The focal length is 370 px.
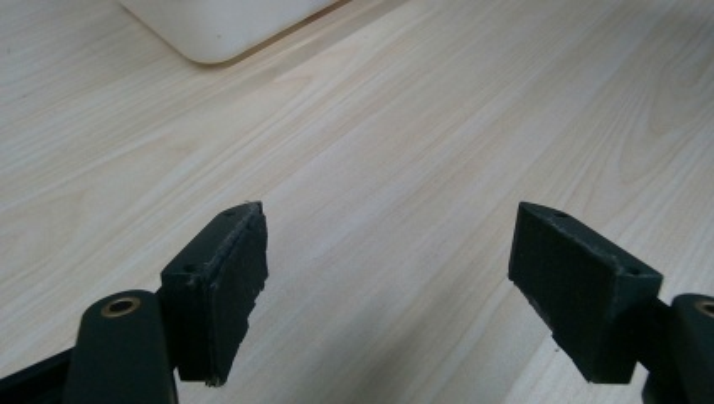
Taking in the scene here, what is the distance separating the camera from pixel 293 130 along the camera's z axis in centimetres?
19.7

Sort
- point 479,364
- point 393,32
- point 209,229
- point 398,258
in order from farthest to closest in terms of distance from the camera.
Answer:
point 393,32
point 398,258
point 479,364
point 209,229

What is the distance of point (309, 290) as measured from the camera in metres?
0.149

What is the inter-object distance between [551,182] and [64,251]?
0.226 meters

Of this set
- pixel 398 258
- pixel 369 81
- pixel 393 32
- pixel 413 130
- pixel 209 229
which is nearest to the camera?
pixel 209 229

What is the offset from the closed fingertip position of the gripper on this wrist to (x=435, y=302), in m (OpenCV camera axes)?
(0.022, 0.033, 0.033)

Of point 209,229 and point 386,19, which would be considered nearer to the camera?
point 209,229

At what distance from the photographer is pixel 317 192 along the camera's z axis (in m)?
0.175

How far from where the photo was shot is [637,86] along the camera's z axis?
0.705ft

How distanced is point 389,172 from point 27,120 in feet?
0.662

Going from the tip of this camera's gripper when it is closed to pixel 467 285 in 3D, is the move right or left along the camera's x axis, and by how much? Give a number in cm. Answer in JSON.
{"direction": "right", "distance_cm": 3.6}

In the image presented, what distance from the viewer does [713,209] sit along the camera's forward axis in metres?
0.170

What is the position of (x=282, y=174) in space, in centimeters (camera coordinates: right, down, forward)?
(-3.7, -1.4, 18.1)

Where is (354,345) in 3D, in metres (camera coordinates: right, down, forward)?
(-0.001, 0.054, 0.138)

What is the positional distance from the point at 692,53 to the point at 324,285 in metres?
0.273

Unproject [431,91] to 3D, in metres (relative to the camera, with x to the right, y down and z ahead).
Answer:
(0.043, -0.064, 0.213)

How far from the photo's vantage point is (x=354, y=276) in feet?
0.500

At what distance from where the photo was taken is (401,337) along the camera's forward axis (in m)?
0.140

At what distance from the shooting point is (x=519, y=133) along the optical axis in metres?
0.195

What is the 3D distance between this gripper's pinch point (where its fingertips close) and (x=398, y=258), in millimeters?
47

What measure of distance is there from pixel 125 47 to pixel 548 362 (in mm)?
291

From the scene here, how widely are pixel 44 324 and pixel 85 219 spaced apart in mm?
47

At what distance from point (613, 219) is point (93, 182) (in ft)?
0.815

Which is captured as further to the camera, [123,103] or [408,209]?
[123,103]

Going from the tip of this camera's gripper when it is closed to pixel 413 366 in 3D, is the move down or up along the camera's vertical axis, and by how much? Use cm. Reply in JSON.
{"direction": "down", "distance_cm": 5.3}

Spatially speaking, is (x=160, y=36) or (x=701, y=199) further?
(x=160, y=36)

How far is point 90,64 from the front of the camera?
0.227 meters
